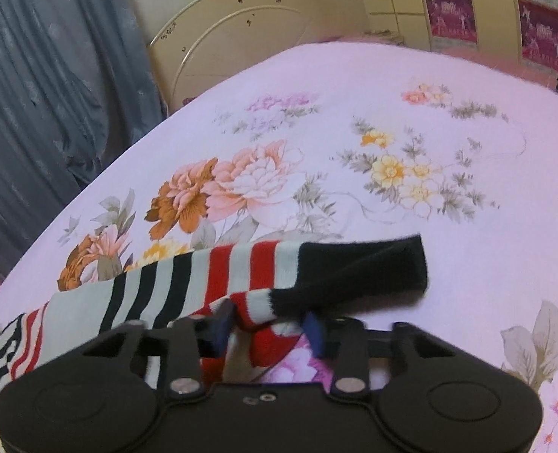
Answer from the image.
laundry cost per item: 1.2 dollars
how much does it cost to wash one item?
it costs 1.2 dollars per item.
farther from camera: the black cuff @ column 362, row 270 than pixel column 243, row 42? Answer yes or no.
no
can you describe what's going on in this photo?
a striped piece of fabric in black, white and red lies across a bed with a pink floral sheet, right by a black gripper. behind it there's a grey curtain, a cream curved headboard and some pinkish pictures on a pale yellowish surface.
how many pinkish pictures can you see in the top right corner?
two
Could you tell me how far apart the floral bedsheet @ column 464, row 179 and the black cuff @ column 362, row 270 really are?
11.8 centimetres
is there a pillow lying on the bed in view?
no, none in view
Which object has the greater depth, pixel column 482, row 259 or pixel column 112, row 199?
pixel column 112, row 199
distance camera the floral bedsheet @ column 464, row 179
17.0 centimetres
